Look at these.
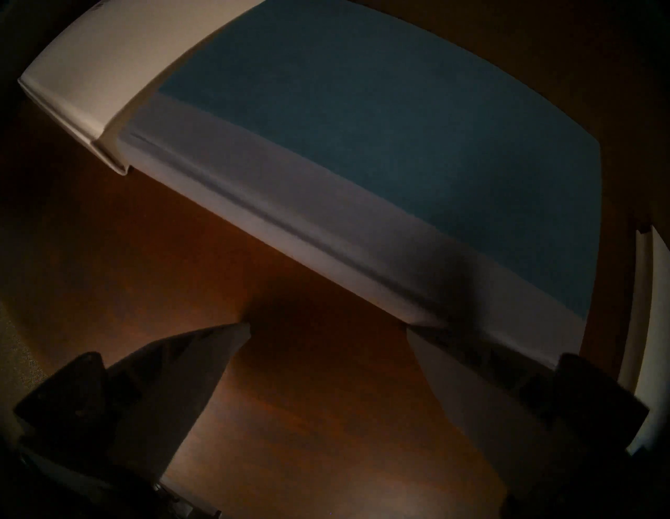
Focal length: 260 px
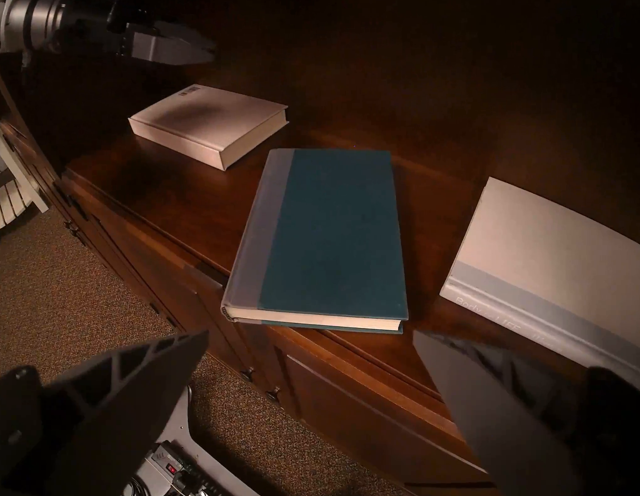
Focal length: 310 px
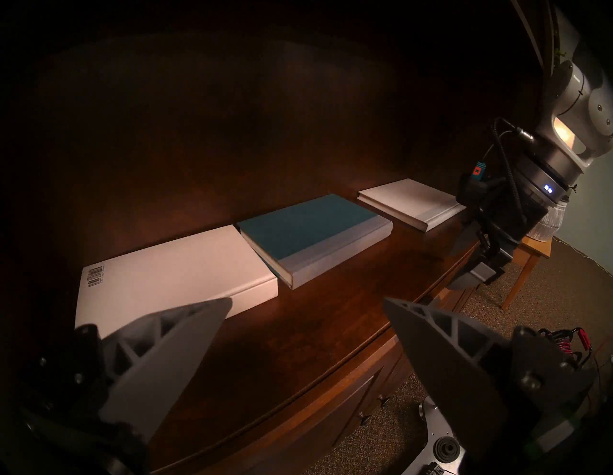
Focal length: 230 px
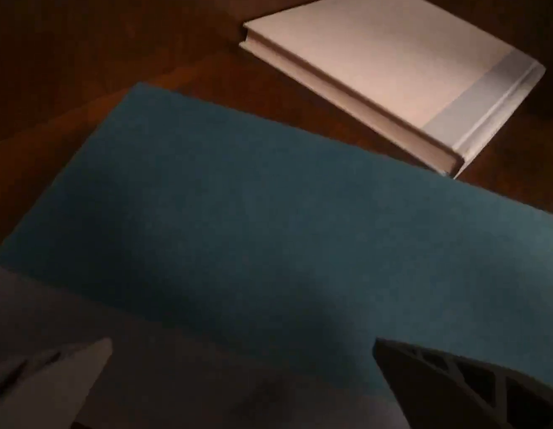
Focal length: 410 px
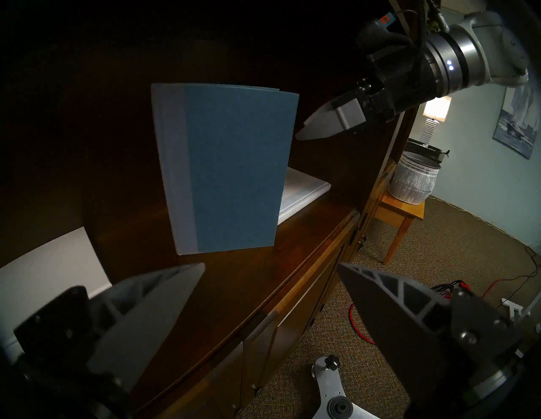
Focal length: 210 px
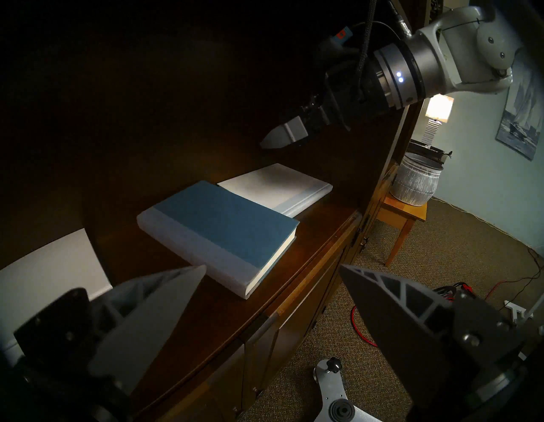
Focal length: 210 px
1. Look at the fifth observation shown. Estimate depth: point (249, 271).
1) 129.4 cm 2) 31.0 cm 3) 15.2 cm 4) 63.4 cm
2
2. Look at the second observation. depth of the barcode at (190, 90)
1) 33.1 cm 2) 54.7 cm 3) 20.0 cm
2
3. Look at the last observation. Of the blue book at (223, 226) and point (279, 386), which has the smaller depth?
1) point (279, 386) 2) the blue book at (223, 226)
2
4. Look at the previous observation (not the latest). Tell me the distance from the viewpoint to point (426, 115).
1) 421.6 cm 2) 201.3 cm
2
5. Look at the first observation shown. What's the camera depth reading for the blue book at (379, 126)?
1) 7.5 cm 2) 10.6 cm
2
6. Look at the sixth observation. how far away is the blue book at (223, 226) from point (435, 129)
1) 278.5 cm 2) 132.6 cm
1
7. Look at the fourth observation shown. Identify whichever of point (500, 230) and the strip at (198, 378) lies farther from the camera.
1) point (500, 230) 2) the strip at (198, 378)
1
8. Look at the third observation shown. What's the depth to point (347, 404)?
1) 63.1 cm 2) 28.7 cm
2
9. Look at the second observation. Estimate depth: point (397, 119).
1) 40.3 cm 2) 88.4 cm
1
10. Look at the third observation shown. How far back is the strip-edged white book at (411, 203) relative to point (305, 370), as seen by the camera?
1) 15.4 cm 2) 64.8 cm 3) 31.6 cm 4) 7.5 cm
3
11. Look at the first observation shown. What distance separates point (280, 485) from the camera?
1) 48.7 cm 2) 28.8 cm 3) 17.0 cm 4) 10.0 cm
4
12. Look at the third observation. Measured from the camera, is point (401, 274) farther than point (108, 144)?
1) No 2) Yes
2
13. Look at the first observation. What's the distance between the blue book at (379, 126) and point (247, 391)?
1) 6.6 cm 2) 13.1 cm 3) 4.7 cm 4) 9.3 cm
2
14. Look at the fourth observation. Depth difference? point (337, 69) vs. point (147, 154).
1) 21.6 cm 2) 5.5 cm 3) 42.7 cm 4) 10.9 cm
4
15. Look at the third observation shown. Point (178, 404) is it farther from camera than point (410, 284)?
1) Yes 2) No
2
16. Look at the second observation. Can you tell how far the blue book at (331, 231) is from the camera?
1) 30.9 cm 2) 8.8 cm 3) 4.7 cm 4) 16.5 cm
1
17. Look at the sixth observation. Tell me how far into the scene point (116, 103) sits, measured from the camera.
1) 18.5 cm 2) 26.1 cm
2
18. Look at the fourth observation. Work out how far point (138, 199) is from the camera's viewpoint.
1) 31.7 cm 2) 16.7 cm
2
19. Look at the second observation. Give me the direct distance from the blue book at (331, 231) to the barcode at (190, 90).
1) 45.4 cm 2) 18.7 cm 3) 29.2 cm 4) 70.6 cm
1
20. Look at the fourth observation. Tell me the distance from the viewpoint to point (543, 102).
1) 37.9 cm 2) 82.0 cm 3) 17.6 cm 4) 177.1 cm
1
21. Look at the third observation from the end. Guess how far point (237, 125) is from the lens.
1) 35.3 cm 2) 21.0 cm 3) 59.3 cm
2
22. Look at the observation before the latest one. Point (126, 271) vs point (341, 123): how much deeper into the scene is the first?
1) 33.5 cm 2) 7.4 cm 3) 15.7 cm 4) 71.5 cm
2
